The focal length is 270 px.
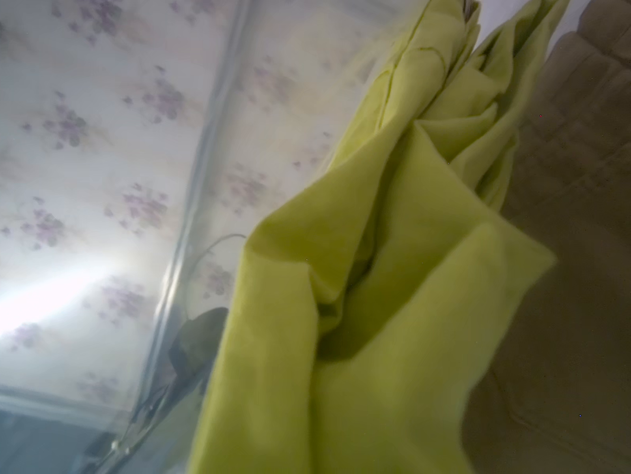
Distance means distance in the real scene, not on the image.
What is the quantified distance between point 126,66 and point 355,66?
19.61 inches

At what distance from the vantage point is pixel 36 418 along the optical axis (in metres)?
0.578

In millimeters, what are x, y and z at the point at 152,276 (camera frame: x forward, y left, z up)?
(600, 389, -87)

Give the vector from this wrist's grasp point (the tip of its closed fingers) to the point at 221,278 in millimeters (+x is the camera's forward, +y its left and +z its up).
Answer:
(533, 224, -43)

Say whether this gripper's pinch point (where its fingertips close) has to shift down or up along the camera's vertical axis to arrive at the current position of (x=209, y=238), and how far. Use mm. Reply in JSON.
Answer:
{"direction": "up", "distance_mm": 47}

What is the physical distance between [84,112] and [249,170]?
36.7 centimetres

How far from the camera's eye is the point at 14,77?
49.5cm

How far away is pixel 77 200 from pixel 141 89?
10.65 inches

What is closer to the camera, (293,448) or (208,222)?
(293,448)

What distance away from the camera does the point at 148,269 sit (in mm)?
597

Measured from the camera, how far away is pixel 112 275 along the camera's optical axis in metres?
0.584

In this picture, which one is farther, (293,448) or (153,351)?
(153,351)

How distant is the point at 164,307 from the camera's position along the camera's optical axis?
1.936 ft

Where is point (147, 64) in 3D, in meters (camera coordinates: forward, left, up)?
(0.538, 0.362, 0.344)

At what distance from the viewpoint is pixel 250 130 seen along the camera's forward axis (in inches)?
23.32

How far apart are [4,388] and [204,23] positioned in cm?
90.9

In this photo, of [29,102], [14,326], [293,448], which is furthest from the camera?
[14,326]

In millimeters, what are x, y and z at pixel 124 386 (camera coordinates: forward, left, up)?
(623, 476, -347)

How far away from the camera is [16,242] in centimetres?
53.7

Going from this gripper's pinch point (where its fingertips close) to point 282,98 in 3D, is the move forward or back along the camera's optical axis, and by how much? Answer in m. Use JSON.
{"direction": "forward", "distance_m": 0.499}

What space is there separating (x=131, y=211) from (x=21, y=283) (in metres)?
0.293

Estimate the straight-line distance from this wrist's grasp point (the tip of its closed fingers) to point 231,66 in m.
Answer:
0.616

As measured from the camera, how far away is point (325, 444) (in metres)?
0.066

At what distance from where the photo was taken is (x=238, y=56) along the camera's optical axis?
553 mm

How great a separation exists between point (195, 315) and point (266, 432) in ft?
2.122

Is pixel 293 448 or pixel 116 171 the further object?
pixel 116 171

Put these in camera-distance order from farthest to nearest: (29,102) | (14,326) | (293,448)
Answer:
1. (14,326)
2. (29,102)
3. (293,448)
